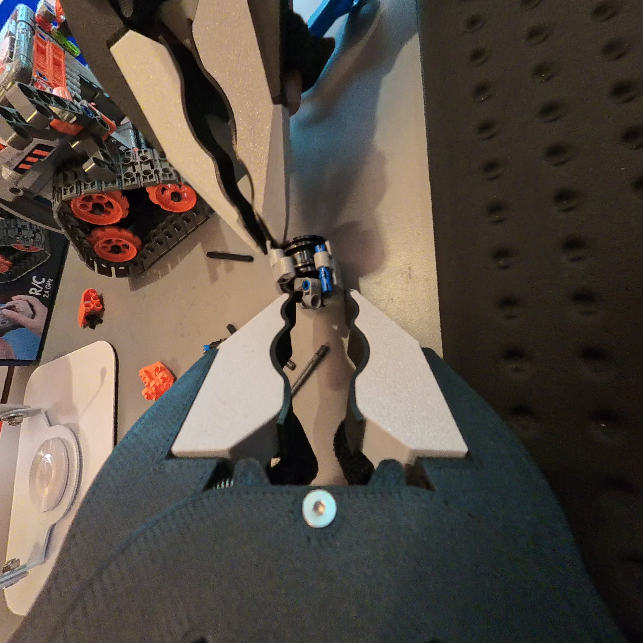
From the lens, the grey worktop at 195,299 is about 22.4 cm away.
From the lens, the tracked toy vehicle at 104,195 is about 19.8 cm away.
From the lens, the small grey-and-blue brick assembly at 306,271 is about 13.9 cm away.
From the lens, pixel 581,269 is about 10.4 cm away.
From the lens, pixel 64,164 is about 19.0 cm away.
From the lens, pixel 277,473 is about 16.2 cm away.
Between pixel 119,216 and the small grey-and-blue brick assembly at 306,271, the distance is 18.4 cm.
